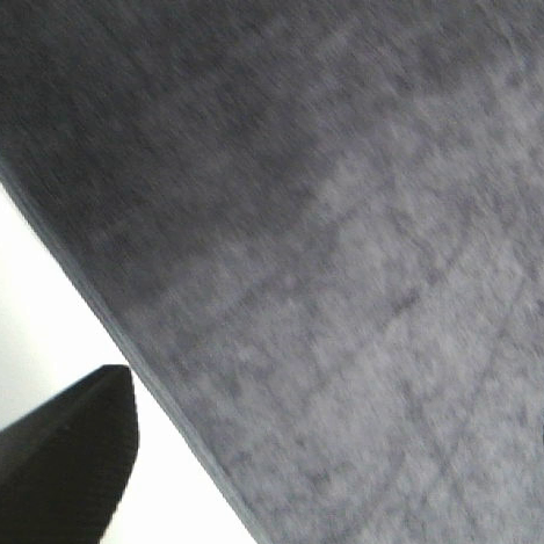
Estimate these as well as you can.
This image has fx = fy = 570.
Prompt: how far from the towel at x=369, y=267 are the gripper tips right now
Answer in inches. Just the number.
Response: 6.2

